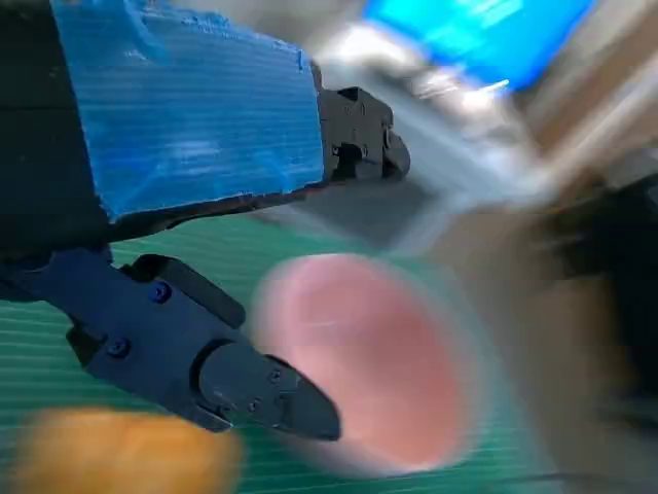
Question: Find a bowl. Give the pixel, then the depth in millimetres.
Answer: (360, 360), 411 mm

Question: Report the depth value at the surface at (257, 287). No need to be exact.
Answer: 436 mm

